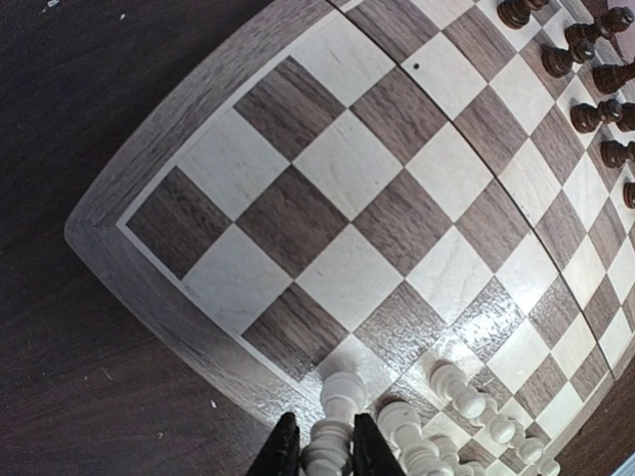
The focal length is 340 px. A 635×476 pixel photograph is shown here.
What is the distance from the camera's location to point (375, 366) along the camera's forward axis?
0.435 feet

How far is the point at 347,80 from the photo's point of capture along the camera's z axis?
0.400ft

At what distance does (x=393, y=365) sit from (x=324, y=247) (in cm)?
5.8

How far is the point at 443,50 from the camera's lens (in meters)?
0.12

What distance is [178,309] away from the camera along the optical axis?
0.12 m

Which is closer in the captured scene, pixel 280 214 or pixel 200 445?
pixel 280 214

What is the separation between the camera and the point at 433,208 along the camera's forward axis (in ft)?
0.42

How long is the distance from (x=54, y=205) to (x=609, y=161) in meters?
0.29

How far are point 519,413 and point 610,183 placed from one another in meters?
0.14

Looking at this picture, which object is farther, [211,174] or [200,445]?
[200,445]

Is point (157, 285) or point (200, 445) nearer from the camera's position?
point (157, 285)

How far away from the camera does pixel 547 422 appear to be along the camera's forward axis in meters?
0.15

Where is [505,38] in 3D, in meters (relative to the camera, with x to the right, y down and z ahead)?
(0.088, -0.095, 0.128)

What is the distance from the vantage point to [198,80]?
0.380ft

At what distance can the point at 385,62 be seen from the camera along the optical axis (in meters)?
0.12

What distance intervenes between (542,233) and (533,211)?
0.01m

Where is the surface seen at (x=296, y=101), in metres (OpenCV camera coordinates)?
(-0.008, -0.050, 0.121)

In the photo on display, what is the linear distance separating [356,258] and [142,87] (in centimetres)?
12.4

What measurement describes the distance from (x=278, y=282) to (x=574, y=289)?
14.7cm

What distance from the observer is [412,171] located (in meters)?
0.13

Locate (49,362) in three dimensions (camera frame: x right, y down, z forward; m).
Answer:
(-0.146, 0.066, 0.140)
